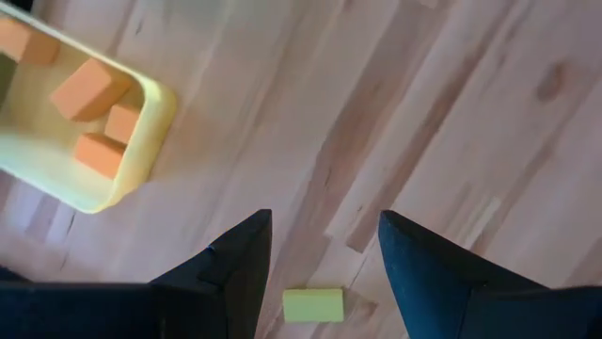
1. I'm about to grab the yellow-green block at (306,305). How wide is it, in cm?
3.3
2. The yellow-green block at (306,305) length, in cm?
6.1
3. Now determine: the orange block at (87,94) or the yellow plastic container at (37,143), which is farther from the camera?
yellow plastic container
